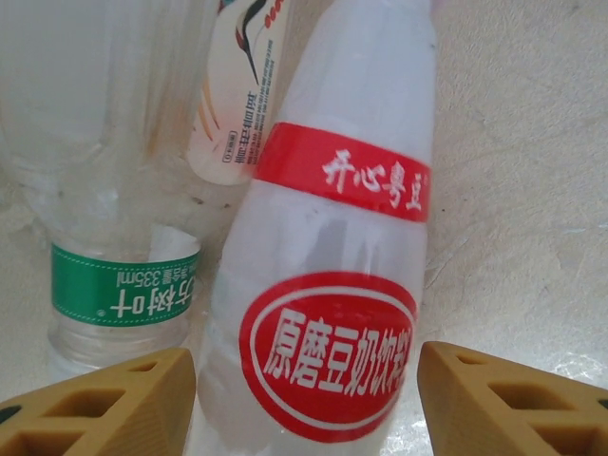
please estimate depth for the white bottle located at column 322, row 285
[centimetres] Close to 7.8 centimetres.
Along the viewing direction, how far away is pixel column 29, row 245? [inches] 5.9 inches, roughly.
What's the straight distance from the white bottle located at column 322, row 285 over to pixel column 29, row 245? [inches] 5.3 inches or so.
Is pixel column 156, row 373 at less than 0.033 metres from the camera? no
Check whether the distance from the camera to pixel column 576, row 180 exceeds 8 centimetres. yes
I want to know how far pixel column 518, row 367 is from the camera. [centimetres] About 7.4 centimetres.
